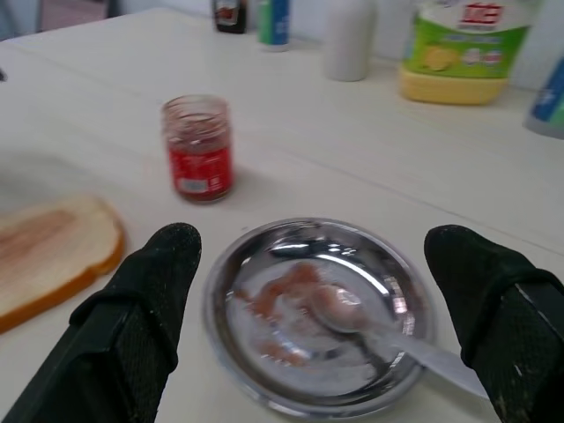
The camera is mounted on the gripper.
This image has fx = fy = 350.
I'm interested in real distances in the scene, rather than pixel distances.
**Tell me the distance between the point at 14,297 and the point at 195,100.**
roughly 202 millimetres

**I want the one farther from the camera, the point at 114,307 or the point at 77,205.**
the point at 77,205

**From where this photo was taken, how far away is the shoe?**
not found

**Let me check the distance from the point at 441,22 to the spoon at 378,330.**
roughly 429 millimetres

